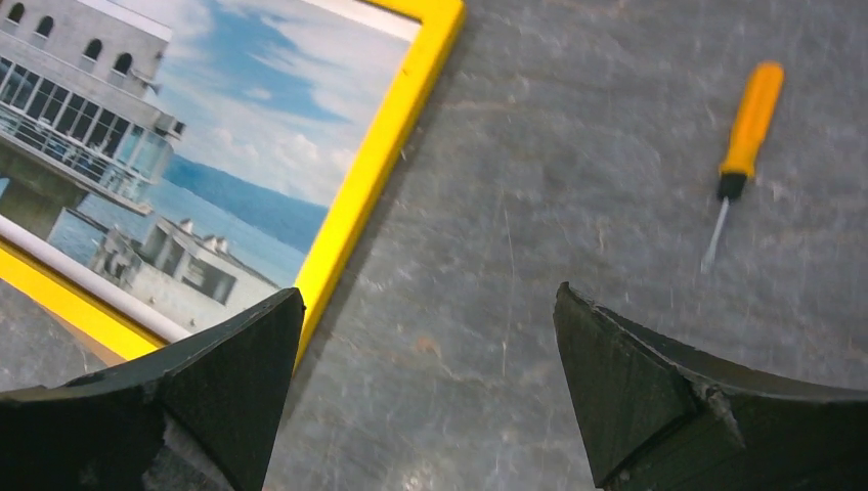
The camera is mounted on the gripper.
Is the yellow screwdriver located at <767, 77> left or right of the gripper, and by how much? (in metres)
Right: 0.213 m
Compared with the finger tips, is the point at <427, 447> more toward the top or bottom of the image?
Bottom
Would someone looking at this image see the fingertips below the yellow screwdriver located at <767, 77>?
Yes
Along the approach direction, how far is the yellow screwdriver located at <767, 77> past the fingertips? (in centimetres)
About 17.6 cm
